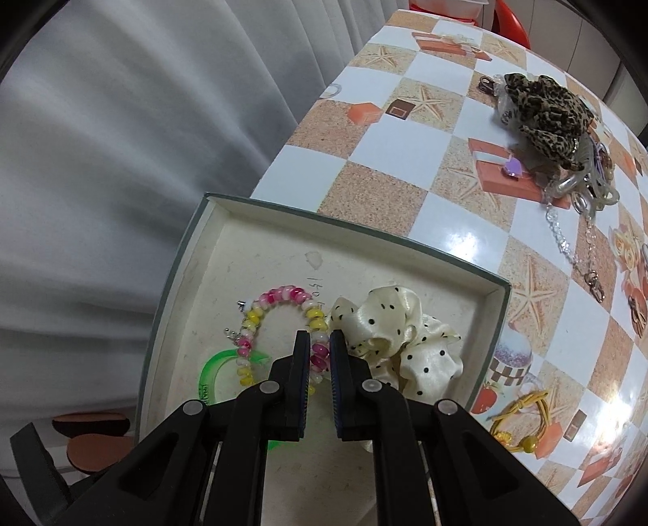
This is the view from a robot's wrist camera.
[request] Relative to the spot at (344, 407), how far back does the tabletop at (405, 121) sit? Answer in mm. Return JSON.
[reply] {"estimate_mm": 101}
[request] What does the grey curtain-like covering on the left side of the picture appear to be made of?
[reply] It appears to be made of fabric.
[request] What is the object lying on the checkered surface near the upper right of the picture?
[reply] It is a leopard-print fabric item that resembles a scrunchie.
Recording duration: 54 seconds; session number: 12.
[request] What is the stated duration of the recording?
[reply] The stated duration of the recording is 54 seconds.
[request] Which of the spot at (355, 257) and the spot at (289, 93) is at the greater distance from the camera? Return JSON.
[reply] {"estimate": "spot at (289, 93)"}
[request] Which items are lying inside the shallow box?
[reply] A beaded bracelet, a green band and a polka-dot scrunchie.
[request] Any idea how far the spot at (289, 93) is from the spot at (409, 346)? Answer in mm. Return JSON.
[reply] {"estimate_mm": 514}
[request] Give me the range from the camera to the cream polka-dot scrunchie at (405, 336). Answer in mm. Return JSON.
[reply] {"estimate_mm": 118}
